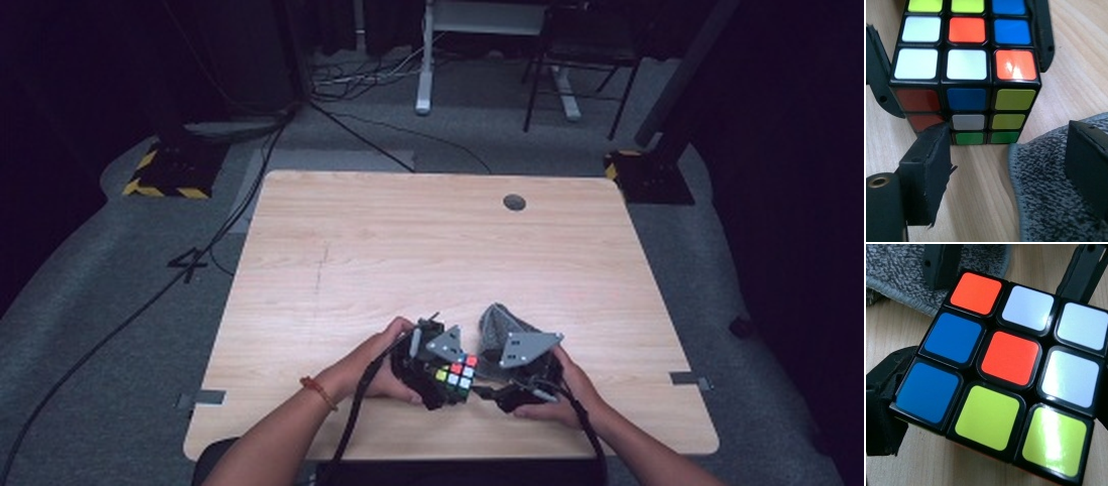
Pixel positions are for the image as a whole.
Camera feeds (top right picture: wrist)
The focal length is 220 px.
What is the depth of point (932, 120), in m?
0.090
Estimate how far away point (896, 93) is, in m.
0.079
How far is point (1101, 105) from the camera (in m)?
0.146
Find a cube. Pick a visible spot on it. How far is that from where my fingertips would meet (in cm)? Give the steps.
Where the fingertips would meet: pixel (1007, 133), depth ≈ 11.2 cm
Cube: pixel (965, 76), depth ≈ 7.4 cm
Forward = object depth − fingertip depth = 7.4 − 11.2 = -3.8 cm
Right of the fingertips ≈ -1.7 cm
Down from the fingertips ≈ -2.2 cm
Distance = √(forward² + right² + down²) = √((-3.8)² + (-1.7)² + (-2.2)²) = 4.7 cm
